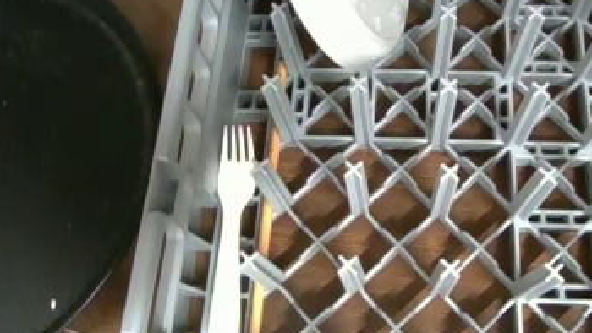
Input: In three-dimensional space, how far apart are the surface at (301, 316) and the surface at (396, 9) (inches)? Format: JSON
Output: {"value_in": 9}
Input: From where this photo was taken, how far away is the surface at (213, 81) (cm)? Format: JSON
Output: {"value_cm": 38}
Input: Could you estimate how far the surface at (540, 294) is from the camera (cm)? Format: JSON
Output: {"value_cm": 34}
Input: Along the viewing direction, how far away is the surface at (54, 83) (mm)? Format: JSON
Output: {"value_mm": 469}
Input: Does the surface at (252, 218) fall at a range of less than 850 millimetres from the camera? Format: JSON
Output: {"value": true}
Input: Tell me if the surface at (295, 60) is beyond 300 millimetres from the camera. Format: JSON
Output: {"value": true}
